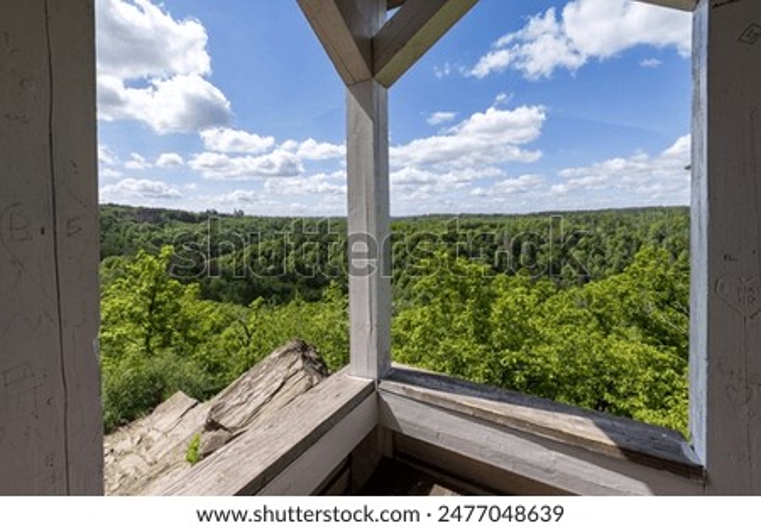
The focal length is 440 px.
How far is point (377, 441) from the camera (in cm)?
197.0
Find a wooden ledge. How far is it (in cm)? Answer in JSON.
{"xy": [548, 422], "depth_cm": 165.6}
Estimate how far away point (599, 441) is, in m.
1.555
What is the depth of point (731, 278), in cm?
131.8
